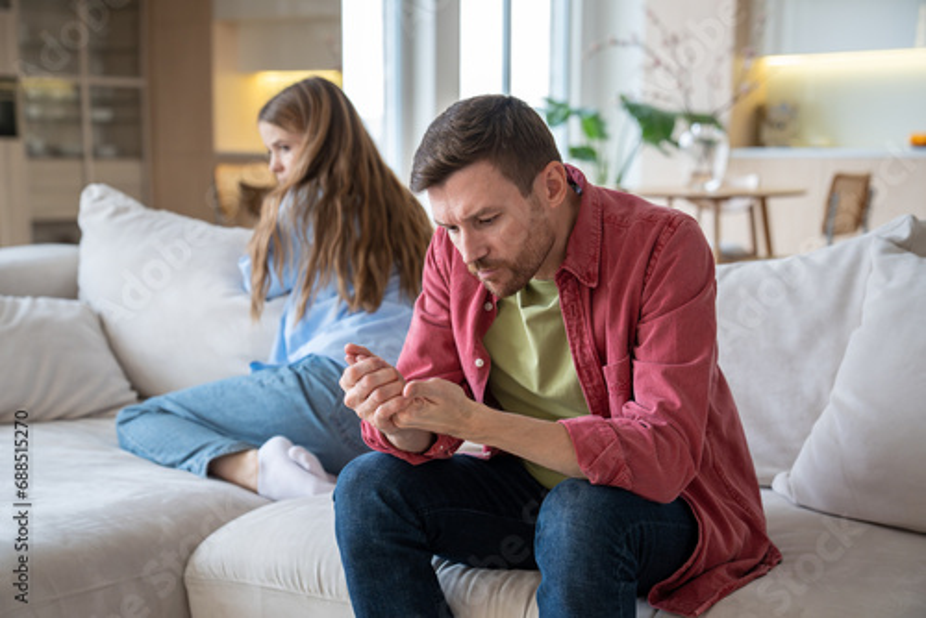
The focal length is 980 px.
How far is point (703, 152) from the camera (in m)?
5.086
